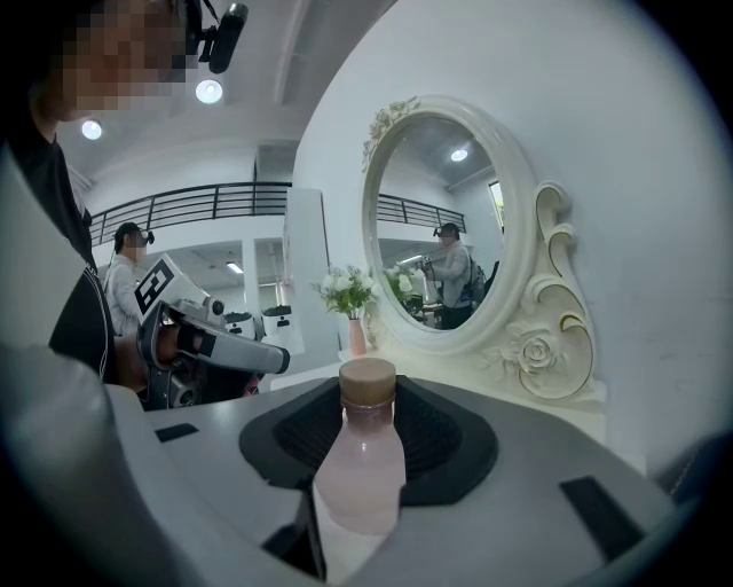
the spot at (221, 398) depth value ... 12.5 cm.
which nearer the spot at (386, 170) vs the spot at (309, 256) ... The spot at (386, 170).
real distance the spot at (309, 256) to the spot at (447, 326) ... 100.7 cm.
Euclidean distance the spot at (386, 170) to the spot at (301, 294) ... 87.2 cm.
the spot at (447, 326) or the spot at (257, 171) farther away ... The spot at (257, 171).
